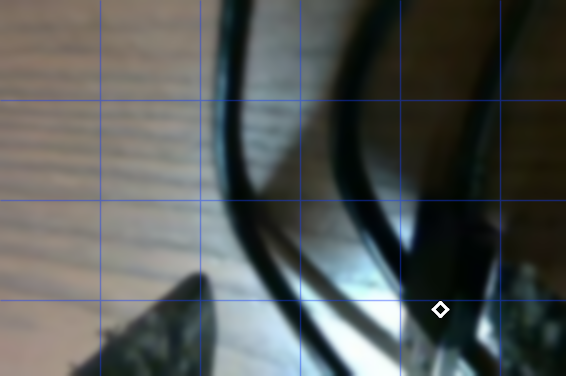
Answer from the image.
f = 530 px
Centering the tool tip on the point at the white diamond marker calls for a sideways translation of 0.017 m to the right.
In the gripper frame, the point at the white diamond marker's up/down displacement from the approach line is 0.007 m up.
